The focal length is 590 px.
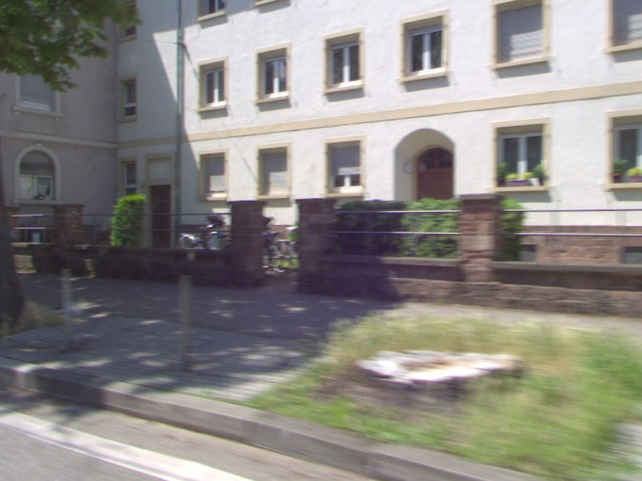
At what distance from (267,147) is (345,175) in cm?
306

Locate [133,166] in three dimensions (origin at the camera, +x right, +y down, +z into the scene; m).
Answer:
(-7.20, -2.76, 23.50)

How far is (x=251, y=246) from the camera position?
1132 cm

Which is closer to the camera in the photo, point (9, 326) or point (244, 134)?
point (9, 326)

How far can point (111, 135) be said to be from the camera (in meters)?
23.4

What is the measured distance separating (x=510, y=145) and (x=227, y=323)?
9653 mm

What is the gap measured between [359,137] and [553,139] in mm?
5527

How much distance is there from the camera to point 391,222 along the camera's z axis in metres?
10.0

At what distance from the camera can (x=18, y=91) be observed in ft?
67.5

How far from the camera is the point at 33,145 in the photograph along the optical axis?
21.0 m

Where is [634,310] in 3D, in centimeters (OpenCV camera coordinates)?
(397, 85, 718)

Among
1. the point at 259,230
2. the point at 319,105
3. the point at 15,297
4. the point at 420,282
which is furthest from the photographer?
the point at 319,105

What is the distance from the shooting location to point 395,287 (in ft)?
30.4

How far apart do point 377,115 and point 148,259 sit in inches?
288

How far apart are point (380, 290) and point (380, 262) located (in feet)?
1.44

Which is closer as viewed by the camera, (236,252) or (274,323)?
(274,323)

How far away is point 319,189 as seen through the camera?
702 inches

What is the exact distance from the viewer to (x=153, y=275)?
12.9 metres

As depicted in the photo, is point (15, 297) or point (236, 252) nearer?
point (15, 297)

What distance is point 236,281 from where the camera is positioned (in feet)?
37.4

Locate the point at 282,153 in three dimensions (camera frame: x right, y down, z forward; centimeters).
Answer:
(-119, -267, 1885)

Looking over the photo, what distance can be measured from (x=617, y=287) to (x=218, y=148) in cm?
1533

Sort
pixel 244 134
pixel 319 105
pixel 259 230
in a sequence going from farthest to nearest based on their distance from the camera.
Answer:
pixel 244 134
pixel 319 105
pixel 259 230
